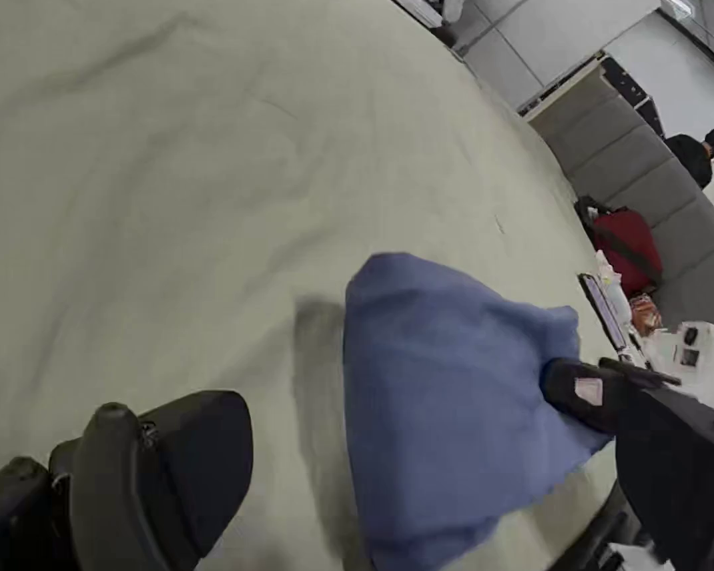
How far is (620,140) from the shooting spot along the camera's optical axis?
926mm

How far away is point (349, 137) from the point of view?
0.31 m

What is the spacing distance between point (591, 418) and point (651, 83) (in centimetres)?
773.9

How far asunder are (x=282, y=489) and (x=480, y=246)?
31.4 centimetres

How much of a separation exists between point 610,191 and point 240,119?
1.11 m

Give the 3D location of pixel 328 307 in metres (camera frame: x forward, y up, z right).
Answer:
(0.210, -0.012, -0.016)

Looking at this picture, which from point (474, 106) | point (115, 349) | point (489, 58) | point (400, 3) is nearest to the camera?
point (115, 349)

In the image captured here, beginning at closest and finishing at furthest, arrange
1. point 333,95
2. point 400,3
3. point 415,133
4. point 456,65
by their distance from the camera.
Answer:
1. point 333,95
2. point 415,133
3. point 456,65
4. point 400,3

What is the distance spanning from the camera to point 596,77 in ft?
3.33

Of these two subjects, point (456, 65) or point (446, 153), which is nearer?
point (446, 153)

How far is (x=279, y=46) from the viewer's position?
0.31 meters

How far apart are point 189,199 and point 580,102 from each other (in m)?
1.37

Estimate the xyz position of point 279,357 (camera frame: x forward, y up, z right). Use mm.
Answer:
(175, -34, -36)

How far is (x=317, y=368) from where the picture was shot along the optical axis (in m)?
0.18

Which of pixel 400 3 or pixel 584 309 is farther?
pixel 400 3

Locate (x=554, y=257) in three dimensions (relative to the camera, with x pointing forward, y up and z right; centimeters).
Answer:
(55.9, 3.8, 31.9)

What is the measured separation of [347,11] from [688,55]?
7.91 meters

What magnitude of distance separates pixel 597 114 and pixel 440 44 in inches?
23.51

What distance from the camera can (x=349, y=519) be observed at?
0.15m

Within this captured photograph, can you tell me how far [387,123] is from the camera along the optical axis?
0.38 m

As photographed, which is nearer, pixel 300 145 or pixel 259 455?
pixel 259 455

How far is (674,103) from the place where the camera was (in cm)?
443.0

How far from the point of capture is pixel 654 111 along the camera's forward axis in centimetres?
303.6
